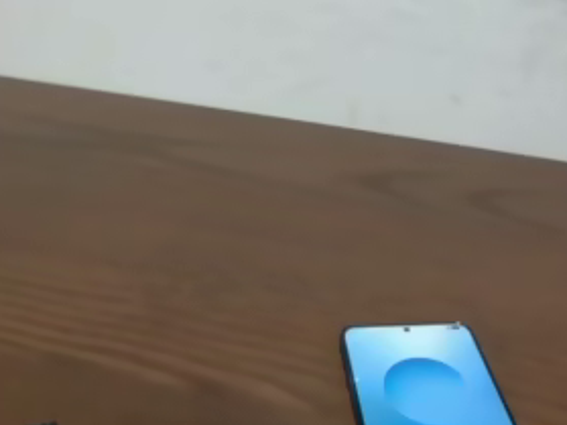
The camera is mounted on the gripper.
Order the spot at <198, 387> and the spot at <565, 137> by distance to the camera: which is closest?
spot at <198, 387>
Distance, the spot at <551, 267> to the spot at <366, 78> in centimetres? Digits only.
24.5
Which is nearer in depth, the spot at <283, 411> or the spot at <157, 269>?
spot at <283, 411>
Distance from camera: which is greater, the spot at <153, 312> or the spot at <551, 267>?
spot at <551, 267>
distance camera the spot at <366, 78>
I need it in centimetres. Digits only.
59.3
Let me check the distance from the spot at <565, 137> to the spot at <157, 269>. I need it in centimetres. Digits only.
38.5
